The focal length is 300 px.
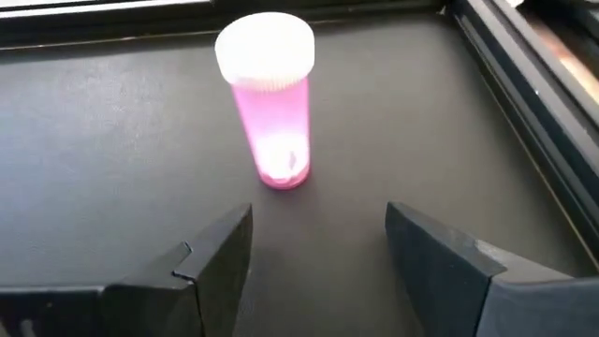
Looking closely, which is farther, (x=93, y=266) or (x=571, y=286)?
(x=93, y=266)

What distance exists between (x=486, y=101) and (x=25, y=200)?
0.214 metres

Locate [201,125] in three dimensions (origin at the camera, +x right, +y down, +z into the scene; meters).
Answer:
(-0.047, -0.020, 0.148)

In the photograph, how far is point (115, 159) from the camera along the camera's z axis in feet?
0.458

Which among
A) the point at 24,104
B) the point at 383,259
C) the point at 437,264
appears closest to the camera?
the point at 437,264

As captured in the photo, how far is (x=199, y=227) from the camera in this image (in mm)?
118

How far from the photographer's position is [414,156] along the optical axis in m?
0.130

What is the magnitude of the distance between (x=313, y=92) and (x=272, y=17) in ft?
0.233

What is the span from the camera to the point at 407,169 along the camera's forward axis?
0.414ft

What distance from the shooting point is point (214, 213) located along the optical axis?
121mm

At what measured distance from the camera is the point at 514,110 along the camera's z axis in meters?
0.136

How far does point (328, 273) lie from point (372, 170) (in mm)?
46

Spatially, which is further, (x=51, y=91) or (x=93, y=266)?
(x=51, y=91)

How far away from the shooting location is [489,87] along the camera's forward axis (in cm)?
15.0

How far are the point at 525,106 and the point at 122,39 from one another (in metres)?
0.226

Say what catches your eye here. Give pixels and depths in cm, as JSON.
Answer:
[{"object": "upright pink bottle", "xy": [270, 97], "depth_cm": 8.2}]

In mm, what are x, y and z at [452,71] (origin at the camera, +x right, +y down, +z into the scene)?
(81, -50, 158)

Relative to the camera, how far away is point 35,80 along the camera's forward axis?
17.6 centimetres
